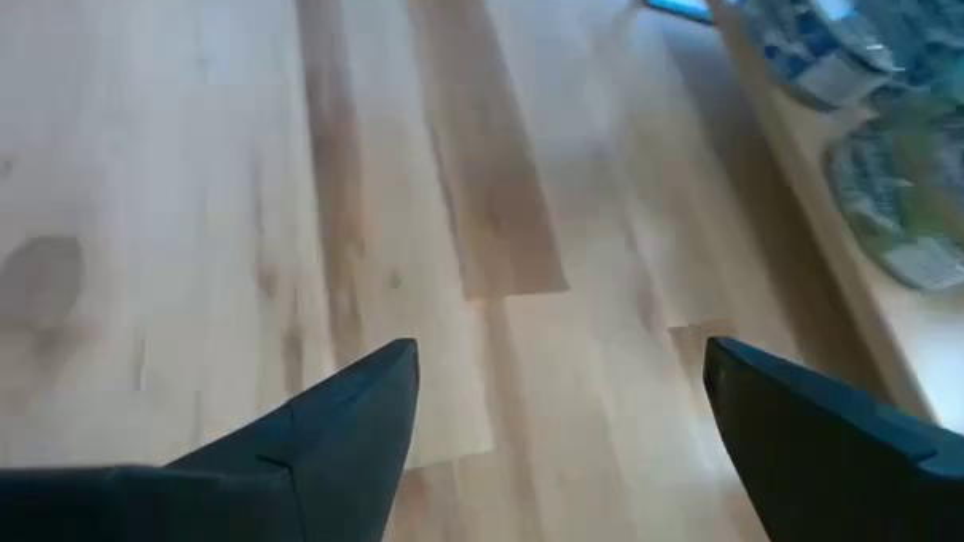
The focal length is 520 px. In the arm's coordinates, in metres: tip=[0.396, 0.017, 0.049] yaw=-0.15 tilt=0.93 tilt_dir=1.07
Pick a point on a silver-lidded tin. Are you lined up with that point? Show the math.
Silver-lidded tin: at (830, 59)
Spot straight below the gripper: (470, 416)
Error right in the picture ≈ 0.142 m
Error up in the picture ≈ 0.159 m
Picture right, in the arm's axes = (cos(yaw), sin(yaw)) = (cos(-0.15), sin(-0.15)) = (0.989, -0.149)
Picture up, in the arm's axes = (-sin(yaw), cos(yaw)) = (0.149, 0.989)
Move = error right × picture right + error up × picture up = 0.142 × (0.989, -0.149) + 0.159 × (0.149, 0.989) = (0.164, 0.136) m
Target = tip + move = (0.396, 0.017) + (0.164, 0.136) = (0.560, 0.153) m
Length of the move = √(0.164² + 0.136²) = 0.213 m
Lined up (within 0.02 m)? 0.213 ≥ 0.02, so no
